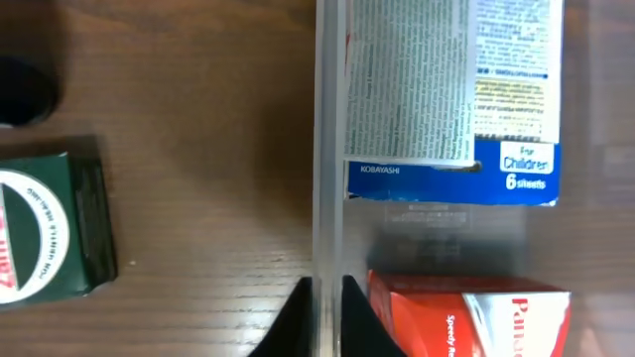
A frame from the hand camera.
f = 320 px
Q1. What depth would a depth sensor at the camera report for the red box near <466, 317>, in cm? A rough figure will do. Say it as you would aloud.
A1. Thirteen centimetres

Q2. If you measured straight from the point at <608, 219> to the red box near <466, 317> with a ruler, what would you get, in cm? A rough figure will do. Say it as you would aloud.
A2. Thirteen centimetres

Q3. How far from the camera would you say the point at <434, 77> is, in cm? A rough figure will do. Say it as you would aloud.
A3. Twelve centimetres

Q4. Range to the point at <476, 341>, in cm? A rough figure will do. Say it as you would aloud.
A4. Thirteen centimetres

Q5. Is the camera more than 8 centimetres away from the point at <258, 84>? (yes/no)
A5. Yes

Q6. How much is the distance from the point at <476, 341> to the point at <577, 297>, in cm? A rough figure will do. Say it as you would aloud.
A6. Ten centimetres

